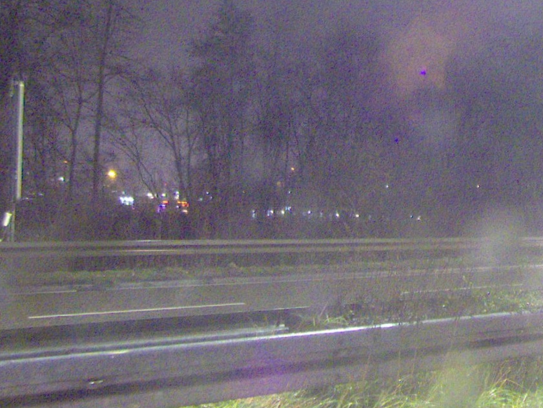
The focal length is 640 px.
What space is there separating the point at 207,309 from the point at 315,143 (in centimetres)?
1545

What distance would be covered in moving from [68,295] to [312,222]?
14089mm

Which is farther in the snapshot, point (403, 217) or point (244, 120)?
point (244, 120)

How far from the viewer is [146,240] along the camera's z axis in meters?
13.9

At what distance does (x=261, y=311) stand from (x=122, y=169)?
10390 millimetres

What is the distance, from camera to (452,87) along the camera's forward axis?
167 ft

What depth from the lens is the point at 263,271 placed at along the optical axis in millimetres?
14308

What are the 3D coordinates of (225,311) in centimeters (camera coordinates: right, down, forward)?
(-59, 136, 861)

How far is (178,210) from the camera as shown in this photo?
58.9 feet

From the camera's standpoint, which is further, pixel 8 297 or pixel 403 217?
pixel 403 217

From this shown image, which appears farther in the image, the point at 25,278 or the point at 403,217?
the point at 403,217

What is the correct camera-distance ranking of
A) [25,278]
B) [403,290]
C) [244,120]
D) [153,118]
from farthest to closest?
[153,118], [244,120], [25,278], [403,290]

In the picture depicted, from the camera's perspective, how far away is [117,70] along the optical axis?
43.6m

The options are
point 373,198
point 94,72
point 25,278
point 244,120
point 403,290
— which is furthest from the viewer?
point 244,120

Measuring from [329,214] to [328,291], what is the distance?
700 inches

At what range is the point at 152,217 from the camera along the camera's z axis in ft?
56.3

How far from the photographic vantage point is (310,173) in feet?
72.5

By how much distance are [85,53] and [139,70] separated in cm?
457

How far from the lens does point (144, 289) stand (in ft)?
37.7

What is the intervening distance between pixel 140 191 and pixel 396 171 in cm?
973

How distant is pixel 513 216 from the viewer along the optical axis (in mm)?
23189

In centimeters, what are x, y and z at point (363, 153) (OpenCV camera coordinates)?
(312, -165, 2133)

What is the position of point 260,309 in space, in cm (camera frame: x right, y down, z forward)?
(-13, 139, 884)
